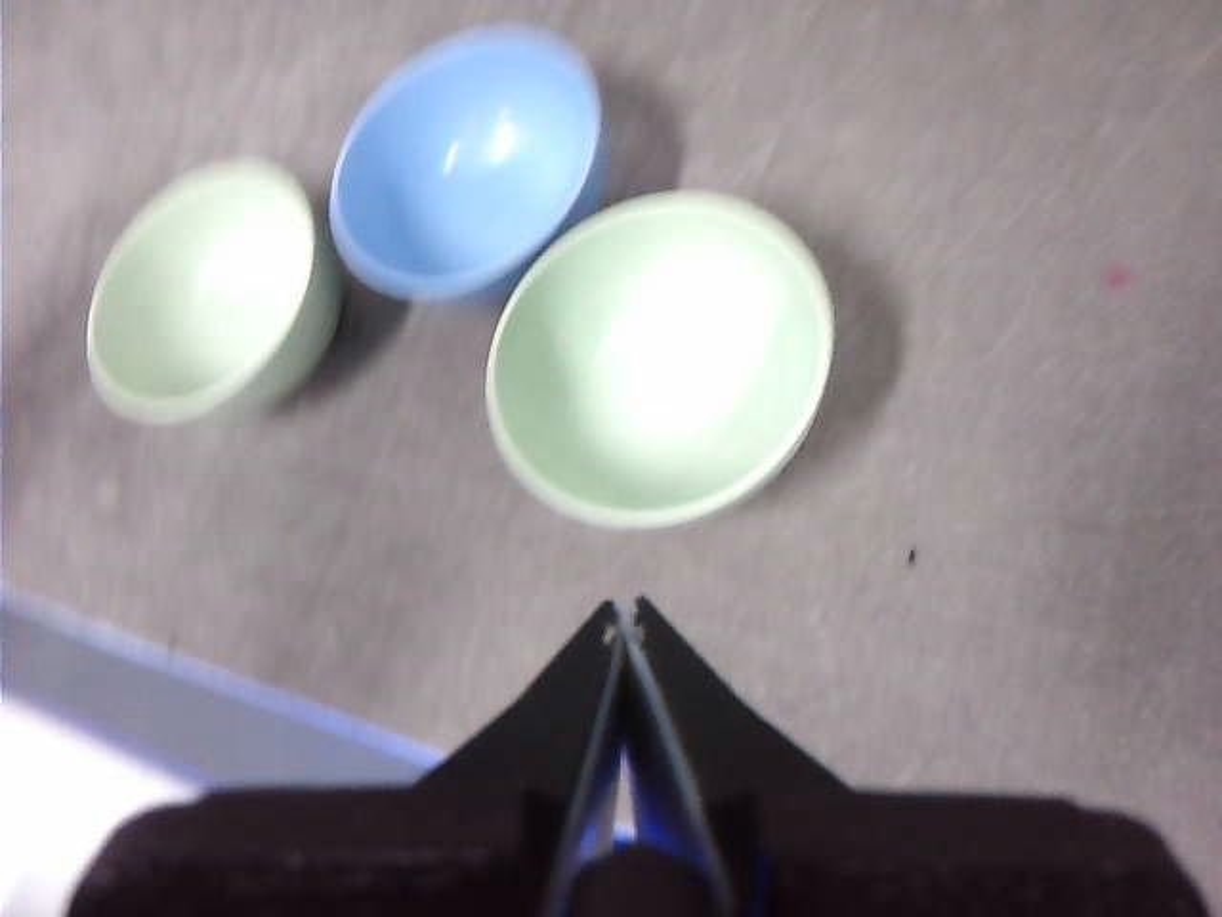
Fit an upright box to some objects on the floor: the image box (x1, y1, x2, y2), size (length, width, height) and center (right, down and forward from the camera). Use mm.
1. light green bowl: [487, 191, 832, 527]; [136, 134, 51]; [22, -35, 355] mm
2. blue bowl: [330, 25, 603, 300]; [139, 136, 52]; [-62, -130, 419] mm

